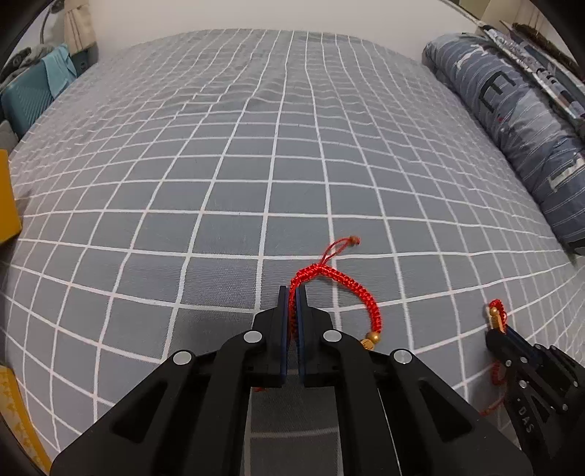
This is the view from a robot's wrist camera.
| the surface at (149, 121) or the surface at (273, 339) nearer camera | The surface at (273, 339) |
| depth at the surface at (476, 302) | 139mm |
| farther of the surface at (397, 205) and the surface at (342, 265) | The surface at (397, 205) |
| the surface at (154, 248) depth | 139mm |
